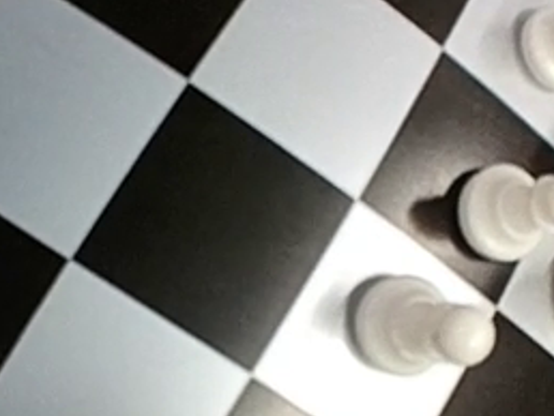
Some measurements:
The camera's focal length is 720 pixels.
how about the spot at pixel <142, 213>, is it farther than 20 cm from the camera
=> No.
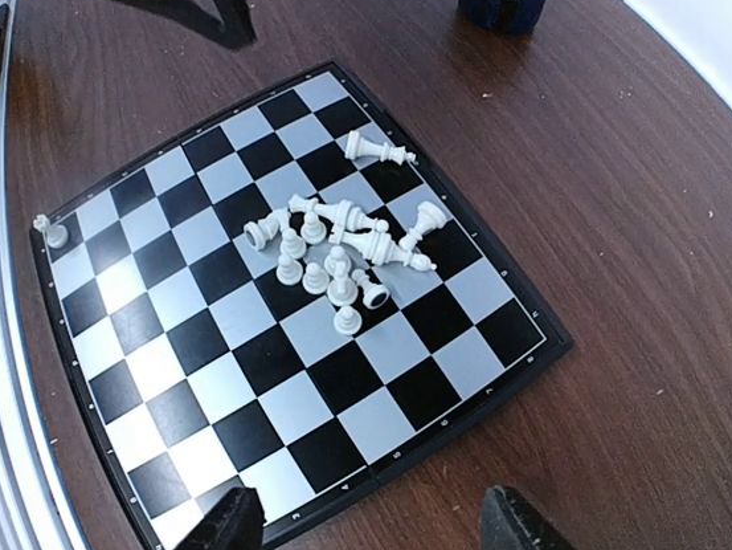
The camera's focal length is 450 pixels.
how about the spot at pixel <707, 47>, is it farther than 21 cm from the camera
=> Yes.
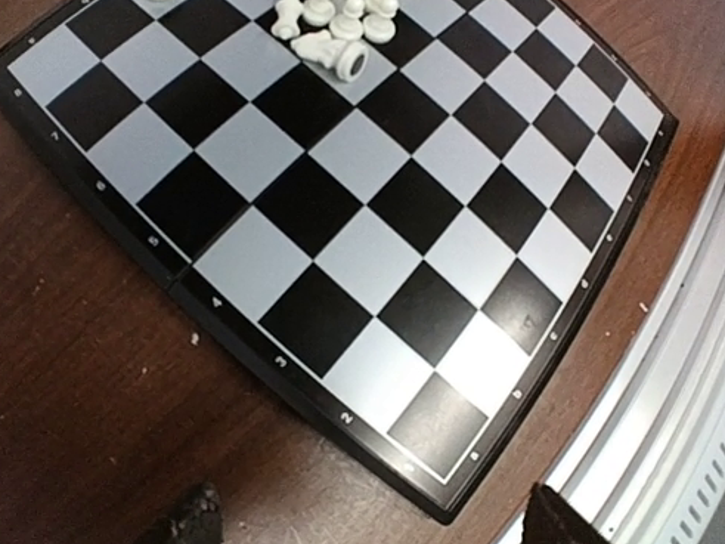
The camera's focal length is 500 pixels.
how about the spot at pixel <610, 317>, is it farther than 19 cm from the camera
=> Yes.
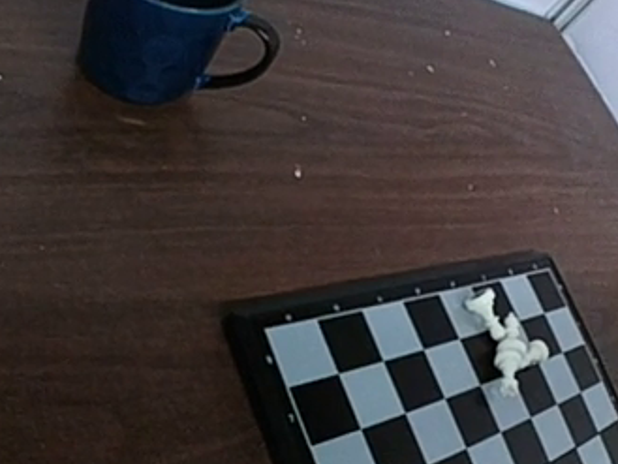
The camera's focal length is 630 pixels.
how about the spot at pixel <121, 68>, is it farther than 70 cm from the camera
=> No.
